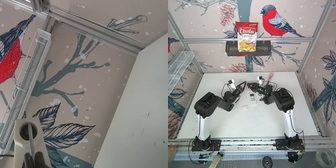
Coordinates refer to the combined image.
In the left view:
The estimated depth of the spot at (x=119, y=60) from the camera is 738 millimeters.
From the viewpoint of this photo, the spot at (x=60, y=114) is 694 millimeters away.
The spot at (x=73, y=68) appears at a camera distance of 716 millimeters.
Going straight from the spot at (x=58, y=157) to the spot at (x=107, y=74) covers 370 millimeters.
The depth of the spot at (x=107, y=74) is 729 millimeters.
